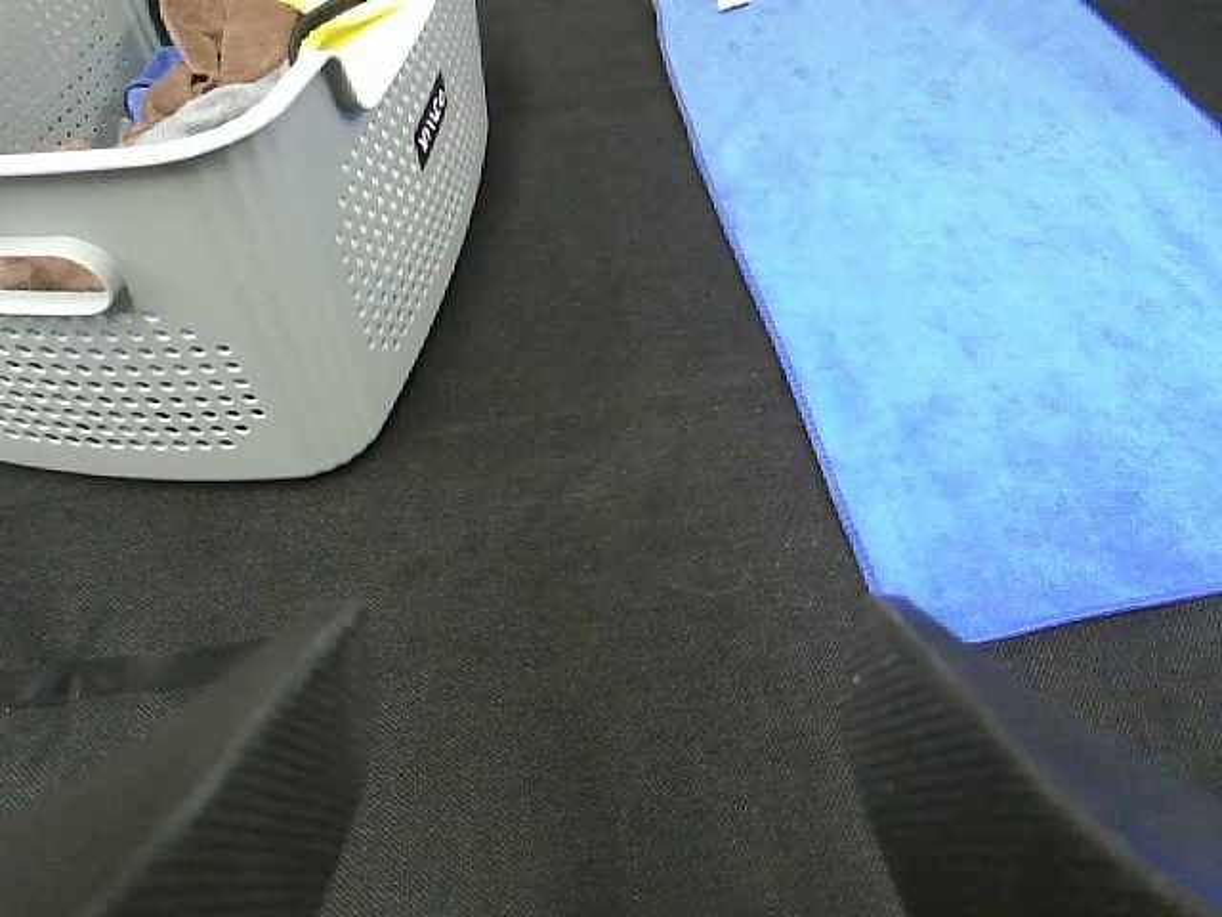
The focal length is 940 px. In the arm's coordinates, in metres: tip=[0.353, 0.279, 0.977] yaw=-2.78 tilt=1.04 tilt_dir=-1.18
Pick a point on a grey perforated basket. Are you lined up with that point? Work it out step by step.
Grey perforated basket: at (273, 253)
Spot straight below the gripper: below the image
Offset right in the image ≈ -0.131 m
Offset up in the image ≈ 0.225 m
Image right, in the arm's axes = (cos(yaw), sin(yaw)) = (cos(-2.78), sin(-2.78)) = (-0.935, -0.354)
Image up, in the arm's axes = (-sin(yaw), cos(yaw)) = (0.354, -0.935)
Move = offset right × image right + offset up × image up = -0.131 × (-0.935, -0.354) + 0.225 × (0.354, -0.935) = (0.202, -0.164) m
New position = tip + move = (0.353, 0.279) + (0.202, -0.164) = (0.555, 0.115) m
Length of the move = √(0.202² + (-0.164)²) = 0.260 m
Lined up (within 0.02 m)? 0.260 ≥ 0.02, so no
